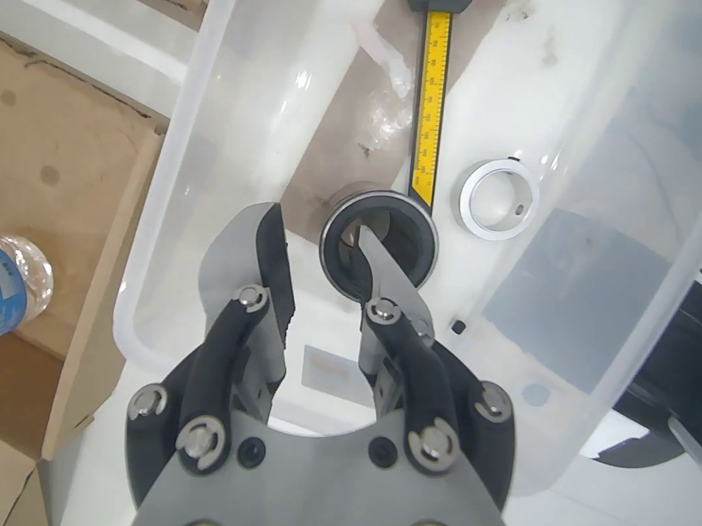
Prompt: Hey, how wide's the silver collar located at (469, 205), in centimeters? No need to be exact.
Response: approximately 5 centimeters

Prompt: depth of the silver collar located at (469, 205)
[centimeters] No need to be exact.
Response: approximately 19 centimeters

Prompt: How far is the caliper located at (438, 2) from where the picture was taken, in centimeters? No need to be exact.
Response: approximately 16 centimeters

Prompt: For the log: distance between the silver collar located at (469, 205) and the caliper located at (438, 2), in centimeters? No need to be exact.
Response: approximately 11 centimeters

